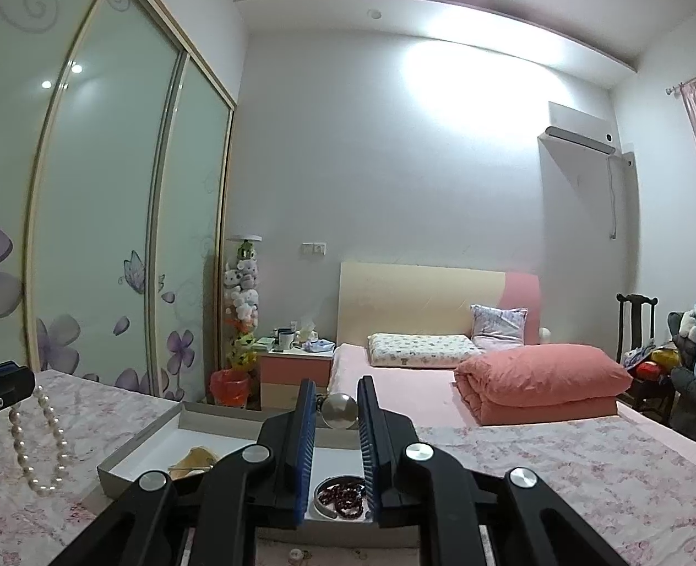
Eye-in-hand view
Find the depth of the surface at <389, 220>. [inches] ~92.0in
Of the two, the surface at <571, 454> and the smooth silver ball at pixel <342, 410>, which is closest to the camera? The smooth silver ball at pixel <342, 410>
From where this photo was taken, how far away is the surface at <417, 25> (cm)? ~216.5cm
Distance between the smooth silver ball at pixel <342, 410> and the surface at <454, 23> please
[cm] ~302.2cm
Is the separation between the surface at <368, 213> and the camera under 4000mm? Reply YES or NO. YES
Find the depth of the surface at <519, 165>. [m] ~2.312m
